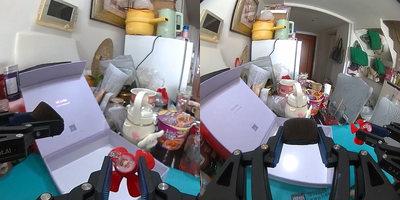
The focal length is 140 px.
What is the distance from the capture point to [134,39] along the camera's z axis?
0.93 meters

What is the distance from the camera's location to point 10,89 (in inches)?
15.16

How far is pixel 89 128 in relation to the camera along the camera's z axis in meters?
0.39

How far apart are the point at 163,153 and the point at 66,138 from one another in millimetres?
315

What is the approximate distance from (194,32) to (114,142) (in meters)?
3.61

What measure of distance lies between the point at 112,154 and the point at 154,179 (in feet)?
0.14

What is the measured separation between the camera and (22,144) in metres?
0.09

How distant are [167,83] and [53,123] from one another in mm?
903

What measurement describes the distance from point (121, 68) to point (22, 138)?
0.55 metres

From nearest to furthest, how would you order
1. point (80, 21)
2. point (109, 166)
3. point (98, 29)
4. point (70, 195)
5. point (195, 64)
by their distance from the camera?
1. point (70, 195)
2. point (109, 166)
3. point (80, 21)
4. point (98, 29)
5. point (195, 64)

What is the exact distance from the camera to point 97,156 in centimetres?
37.8

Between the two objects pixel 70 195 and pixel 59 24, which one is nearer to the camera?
pixel 70 195

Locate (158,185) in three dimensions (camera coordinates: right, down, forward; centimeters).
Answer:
(3.3, 4.9, 6.3)

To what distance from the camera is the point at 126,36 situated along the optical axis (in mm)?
962

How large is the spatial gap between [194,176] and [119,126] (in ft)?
0.90

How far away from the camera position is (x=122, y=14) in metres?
0.91

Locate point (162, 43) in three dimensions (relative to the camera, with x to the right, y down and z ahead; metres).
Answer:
(0.404, -0.409, 0.823)

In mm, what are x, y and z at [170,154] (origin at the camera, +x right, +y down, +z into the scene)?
(233, 179, 383)

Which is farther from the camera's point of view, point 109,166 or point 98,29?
point 98,29

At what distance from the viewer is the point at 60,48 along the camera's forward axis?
0.63 meters

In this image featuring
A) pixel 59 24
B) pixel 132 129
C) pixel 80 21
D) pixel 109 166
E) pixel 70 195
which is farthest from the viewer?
pixel 80 21

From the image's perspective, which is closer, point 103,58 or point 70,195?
point 70,195

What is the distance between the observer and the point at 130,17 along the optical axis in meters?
0.88
